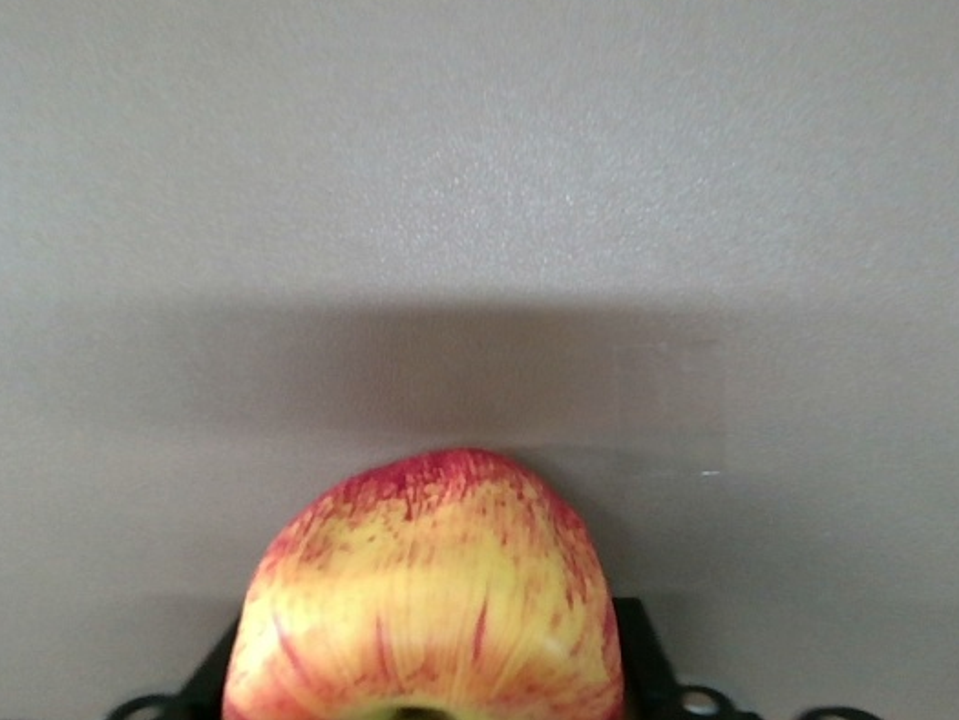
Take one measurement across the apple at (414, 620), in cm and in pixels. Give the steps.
True size: about 6.0 cm
Endpoints: (242, 620), (614, 620)
Size in the image = 614 - 242 = 372 px
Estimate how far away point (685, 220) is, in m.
0.146
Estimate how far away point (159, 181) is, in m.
0.149
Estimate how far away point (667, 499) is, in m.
0.154
